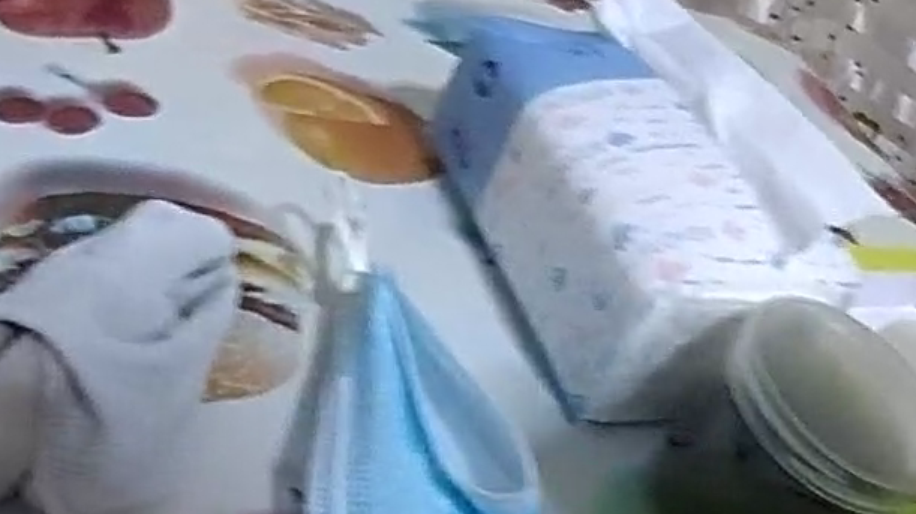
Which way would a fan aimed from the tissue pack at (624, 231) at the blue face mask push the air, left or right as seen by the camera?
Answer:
left
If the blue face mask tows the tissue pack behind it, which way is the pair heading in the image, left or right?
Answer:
left
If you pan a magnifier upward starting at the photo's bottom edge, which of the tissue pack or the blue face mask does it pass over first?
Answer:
the blue face mask
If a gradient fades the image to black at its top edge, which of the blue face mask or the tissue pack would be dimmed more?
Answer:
the tissue pack
